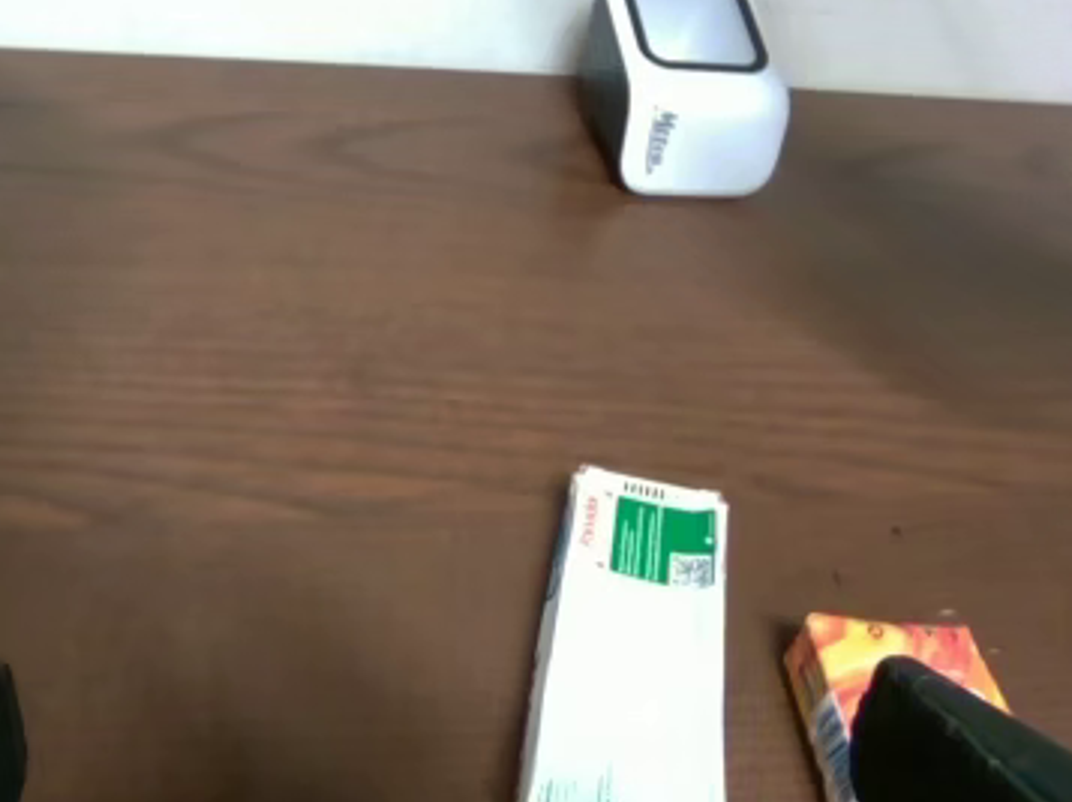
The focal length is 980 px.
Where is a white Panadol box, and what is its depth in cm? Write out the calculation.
Pixel: (623, 782)
Endpoints: (539, 673), (720, 698)
Span in pixels = sqrt((720 - 539)^2 + (698 - 673)^2) = 183 px
Actual span: about 5.2 cm
Depth = focal length * actual span / span in pixels = 980 * 5.2 / 183 = 27.8 cm
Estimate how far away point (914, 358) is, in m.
0.443
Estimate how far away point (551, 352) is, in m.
0.414
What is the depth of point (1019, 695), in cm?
31.6
